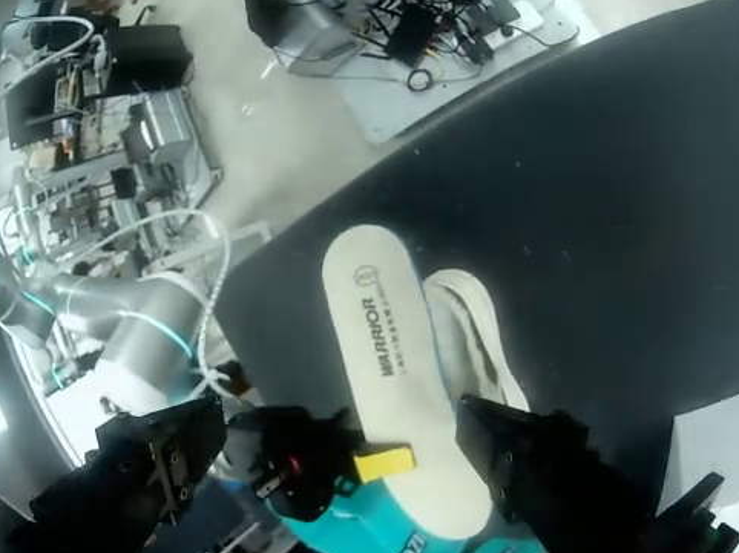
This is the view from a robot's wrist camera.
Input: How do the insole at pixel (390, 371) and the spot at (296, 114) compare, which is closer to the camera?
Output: the insole at pixel (390, 371)
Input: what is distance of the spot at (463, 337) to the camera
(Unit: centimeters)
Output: roughly 28.5 cm
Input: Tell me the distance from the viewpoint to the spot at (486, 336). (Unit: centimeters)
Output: roughly 29.8 cm
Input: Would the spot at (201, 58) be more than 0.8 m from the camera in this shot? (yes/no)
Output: yes
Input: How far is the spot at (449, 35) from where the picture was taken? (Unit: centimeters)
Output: roughly 71.9 cm
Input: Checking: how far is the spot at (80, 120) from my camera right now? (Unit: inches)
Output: roughly 48.2 in
